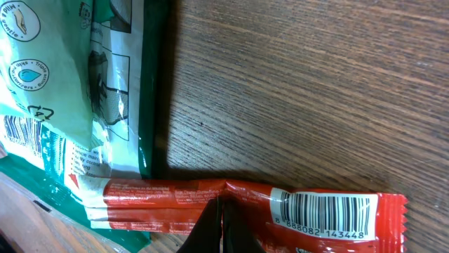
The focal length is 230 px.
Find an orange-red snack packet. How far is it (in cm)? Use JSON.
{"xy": [316, 220], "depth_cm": 7.4}
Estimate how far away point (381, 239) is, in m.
0.07
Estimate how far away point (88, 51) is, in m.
0.10
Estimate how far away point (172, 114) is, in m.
0.11
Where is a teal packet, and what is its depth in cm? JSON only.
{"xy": [45, 24], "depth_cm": 8.2}
